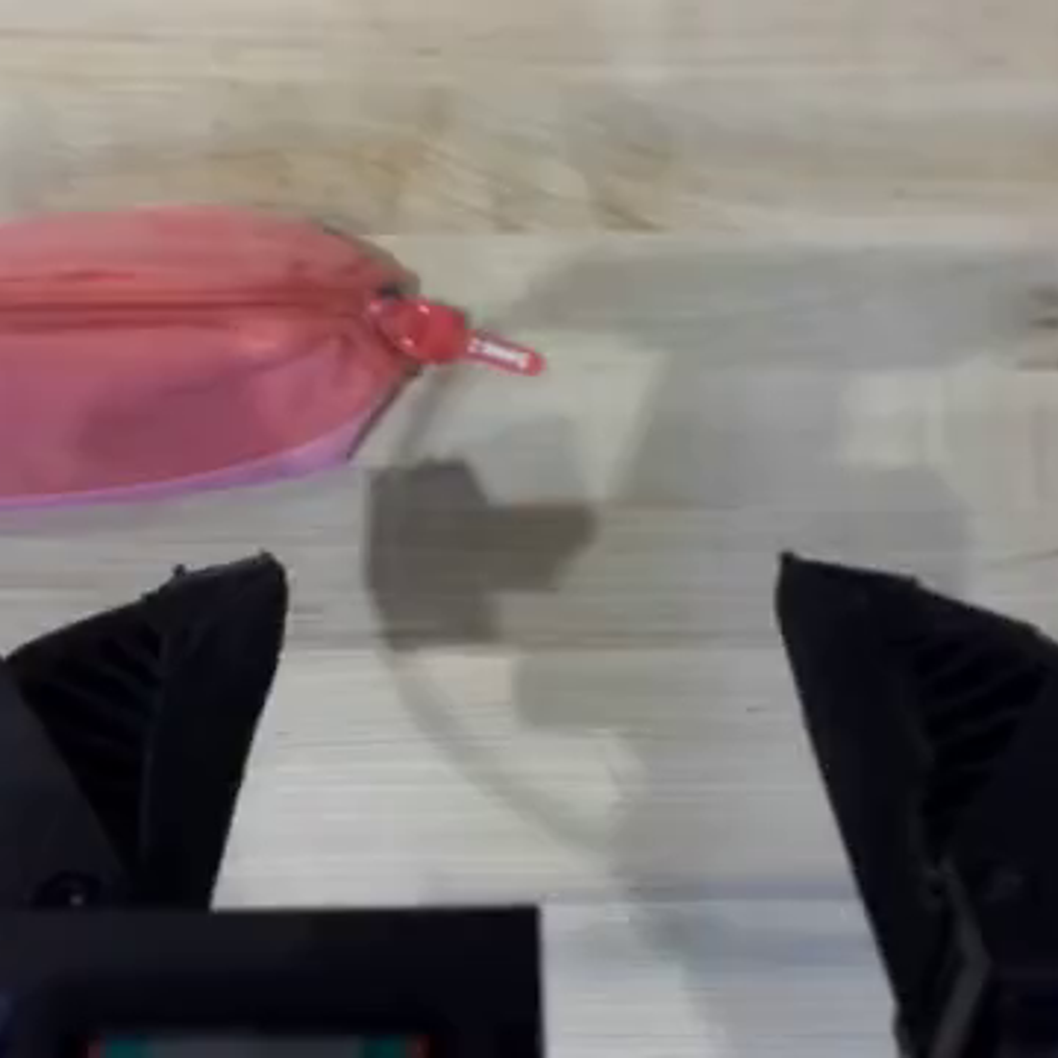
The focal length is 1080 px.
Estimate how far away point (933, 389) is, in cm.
35.2
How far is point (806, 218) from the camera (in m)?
0.346
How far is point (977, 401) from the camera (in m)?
0.352
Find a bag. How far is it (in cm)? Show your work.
Position in the image: (95, 354)
Edges: (39, 221), (68, 502)
Size in the image = sqrt((68 - 39)^2 + (502 - 221)^2) = 282 px
Actual size ≈ 7.6 cm
Depth = focal length * actual size / size in the image = 1080 * 7.6 / 282 = 29.1 cm
